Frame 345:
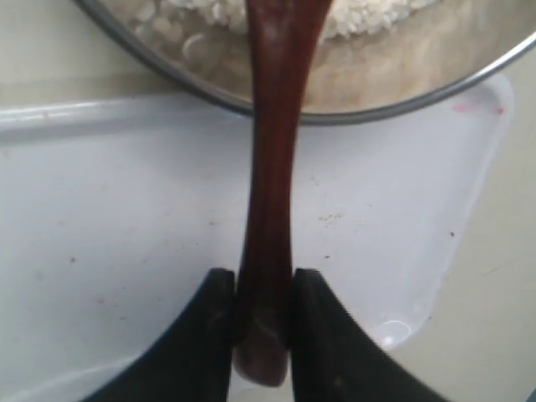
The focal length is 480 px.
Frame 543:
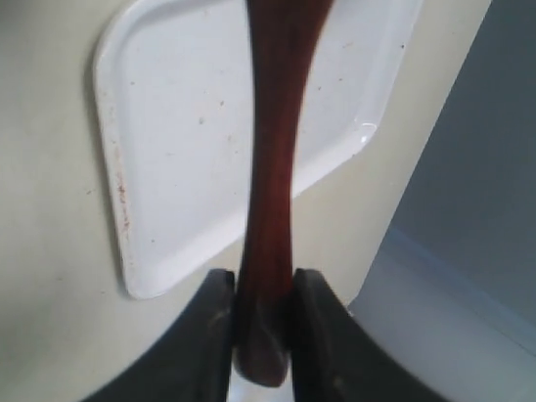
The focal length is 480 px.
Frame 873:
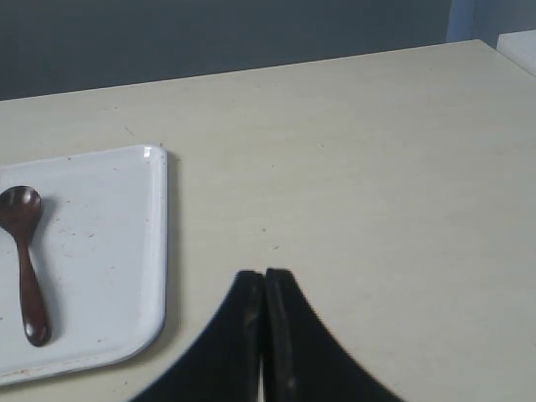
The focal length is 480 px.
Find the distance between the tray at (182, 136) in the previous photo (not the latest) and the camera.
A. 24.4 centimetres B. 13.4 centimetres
A. 24.4 centimetres
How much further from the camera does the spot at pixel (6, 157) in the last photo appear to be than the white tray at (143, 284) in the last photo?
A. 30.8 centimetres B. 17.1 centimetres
B. 17.1 centimetres
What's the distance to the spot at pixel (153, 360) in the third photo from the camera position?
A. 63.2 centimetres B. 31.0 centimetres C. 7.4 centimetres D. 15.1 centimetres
B. 31.0 centimetres
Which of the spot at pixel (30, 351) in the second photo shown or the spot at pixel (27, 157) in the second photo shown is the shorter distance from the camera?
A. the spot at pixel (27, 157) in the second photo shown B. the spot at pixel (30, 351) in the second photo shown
A. the spot at pixel (27, 157) in the second photo shown
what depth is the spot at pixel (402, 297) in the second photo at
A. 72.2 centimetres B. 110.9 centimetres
B. 110.9 centimetres
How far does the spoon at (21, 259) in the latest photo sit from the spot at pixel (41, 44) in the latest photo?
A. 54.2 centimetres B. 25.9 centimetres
A. 54.2 centimetres
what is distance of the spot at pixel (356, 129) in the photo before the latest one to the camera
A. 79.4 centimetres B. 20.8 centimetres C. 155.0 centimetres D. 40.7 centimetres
D. 40.7 centimetres
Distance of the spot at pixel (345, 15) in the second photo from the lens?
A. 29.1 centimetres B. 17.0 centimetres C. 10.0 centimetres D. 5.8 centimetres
A. 29.1 centimetres
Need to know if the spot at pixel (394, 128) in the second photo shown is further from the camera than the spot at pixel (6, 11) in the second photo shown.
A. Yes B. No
A. Yes
